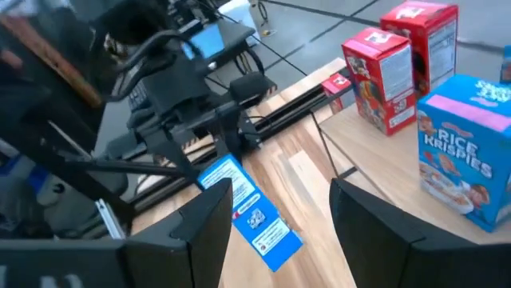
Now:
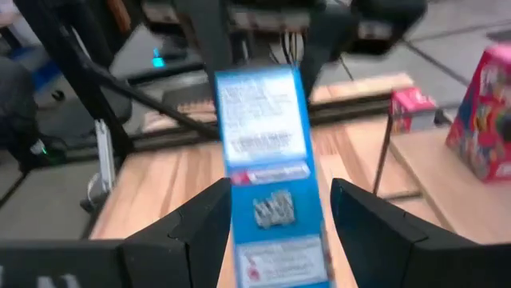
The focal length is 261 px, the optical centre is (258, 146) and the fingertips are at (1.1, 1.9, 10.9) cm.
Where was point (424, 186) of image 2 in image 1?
[351, 158]
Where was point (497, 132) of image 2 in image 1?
[374, 98]
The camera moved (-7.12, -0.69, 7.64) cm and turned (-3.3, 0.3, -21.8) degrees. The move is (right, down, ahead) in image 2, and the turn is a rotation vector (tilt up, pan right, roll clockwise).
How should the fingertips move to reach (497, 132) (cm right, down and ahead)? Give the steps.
In image 1: (374, 98)
Lens distortion: small
With the camera's turn undone = (374, 98) rotated by (3.3, -0.3, 21.8) degrees = (386, 130)
Parallax in x = 386 - 497 = -111 px
Pixels from centre = 386 - 258 = 128 px
Depth = (focal length * move right - pixels from centre * move ahead) / parallax = (261 * (-7.12) - 128 * 7.64) / (-111) = (-1858.32 - 977.92) / (-111) = -2836.24 / (-111) = 25.6 cm
Right of the camera: about 23.8 cm
Down from the camera: about -1.4 cm
From the fingertips = (right, down, depth) - fingertips = (23.8, -1.4, 25.6) - (1.1, 1.9, 10.9) = (22.7, -3.3, 14.7) cm
Between the fingers? no
